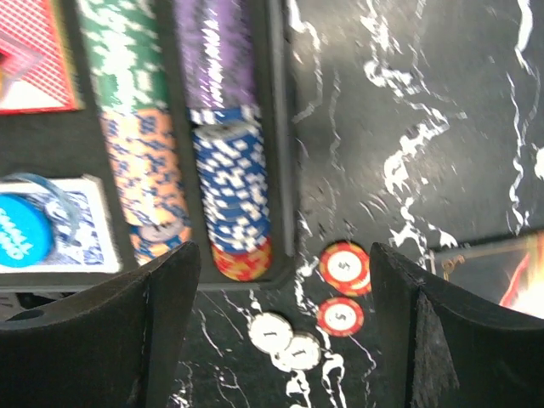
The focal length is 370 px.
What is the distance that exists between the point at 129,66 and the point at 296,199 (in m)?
0.142

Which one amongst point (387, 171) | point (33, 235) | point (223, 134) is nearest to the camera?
point (223, 134)

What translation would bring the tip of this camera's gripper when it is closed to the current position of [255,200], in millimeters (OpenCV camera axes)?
(-14, -21, 73)

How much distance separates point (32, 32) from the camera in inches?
8.21

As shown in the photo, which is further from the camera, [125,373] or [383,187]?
[383,187]

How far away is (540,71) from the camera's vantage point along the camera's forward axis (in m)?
0.230

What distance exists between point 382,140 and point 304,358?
0.664 ft

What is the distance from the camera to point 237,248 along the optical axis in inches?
9.22

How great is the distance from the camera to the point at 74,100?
219 mm

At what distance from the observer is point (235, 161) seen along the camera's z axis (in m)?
0.211

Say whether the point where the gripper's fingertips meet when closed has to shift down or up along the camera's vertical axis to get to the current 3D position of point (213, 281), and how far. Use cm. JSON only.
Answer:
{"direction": "down", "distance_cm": 3.4}

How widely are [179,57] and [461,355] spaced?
20.1cm

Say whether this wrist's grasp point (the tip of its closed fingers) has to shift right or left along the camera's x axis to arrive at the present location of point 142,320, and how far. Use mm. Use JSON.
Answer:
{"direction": "left", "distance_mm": 38}

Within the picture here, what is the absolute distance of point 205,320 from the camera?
335 mm

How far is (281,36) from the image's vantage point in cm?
20.4

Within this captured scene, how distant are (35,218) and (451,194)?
0.280 metres

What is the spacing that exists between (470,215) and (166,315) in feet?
0.793

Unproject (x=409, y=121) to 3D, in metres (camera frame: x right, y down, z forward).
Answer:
(0.097, -0.058, 0.253)

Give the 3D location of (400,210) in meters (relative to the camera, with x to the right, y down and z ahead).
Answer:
(0.099, 0.005, 0.276)

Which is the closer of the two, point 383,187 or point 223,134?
point 223,134

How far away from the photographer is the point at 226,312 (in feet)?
1.080

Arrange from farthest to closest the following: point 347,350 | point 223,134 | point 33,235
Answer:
point 347,350
point 33,235
point 223,134

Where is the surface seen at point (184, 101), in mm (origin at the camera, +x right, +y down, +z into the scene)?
(-50, -59, 217)

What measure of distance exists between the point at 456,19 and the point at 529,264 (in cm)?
18.9

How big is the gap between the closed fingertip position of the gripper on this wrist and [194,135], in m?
0.105

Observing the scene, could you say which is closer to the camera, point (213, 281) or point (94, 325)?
point (94, 325)

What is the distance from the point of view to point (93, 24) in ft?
0.639
